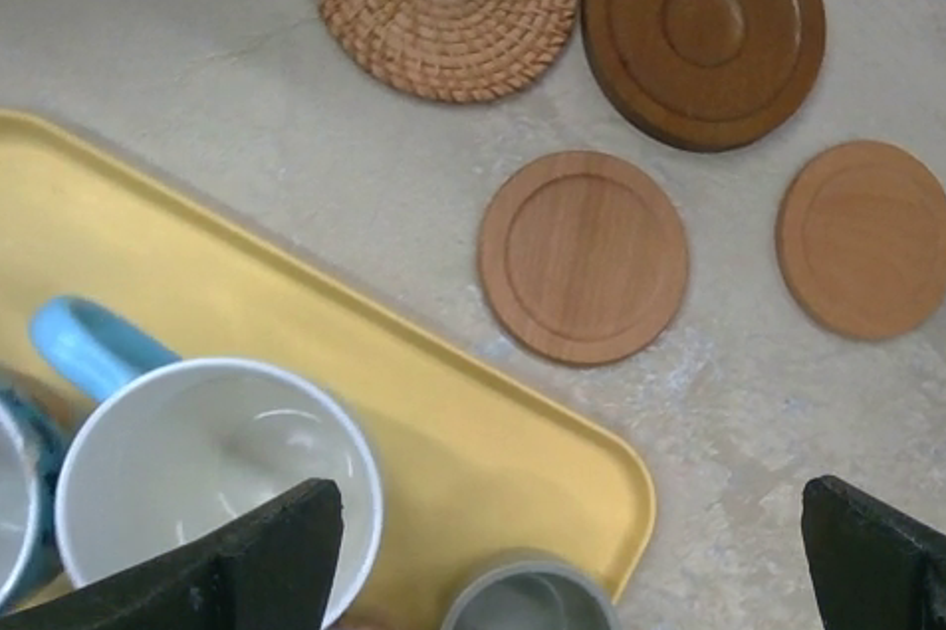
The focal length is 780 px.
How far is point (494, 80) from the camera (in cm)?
31.9
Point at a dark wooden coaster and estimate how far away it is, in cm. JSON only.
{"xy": [703, 12], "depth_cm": 33.7}
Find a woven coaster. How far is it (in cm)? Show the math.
Position in the image: (451, 10)
Edges: (320, 12), (576, 12)
Size in the image = 576 − 320 = 256 px
Actual size ≈ 10.4 cm
Distance = focal length × actual size ÷ size in the image = 780 × 10.4 ÷ 256 = 31.7 cm
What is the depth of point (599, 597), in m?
0.279
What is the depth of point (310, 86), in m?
0.309
